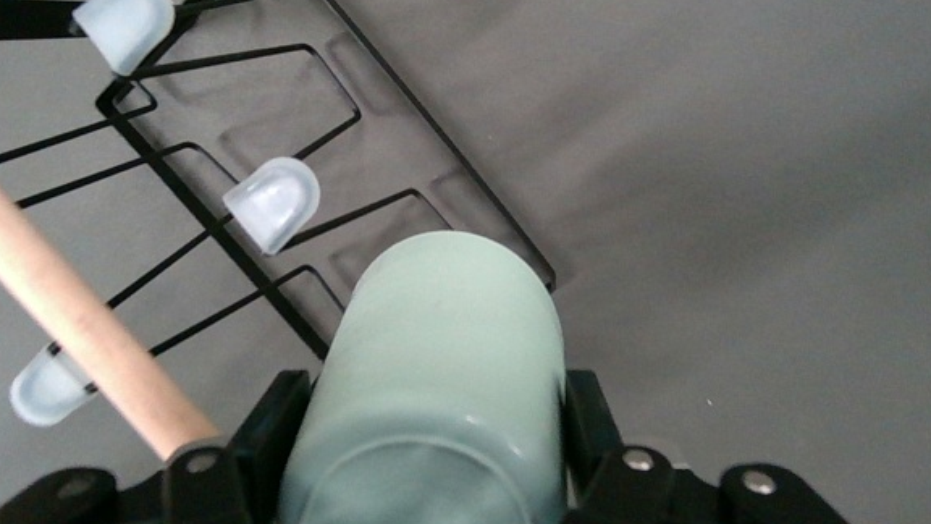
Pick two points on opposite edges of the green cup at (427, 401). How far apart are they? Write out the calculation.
Real size ≈ 5.6 cm
Edges: (311, 401), (563, 401)
Apparent size = 563 − 311 = 252 px
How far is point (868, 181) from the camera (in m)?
0.298
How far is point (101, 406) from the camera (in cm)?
37.7
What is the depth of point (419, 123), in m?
0.315
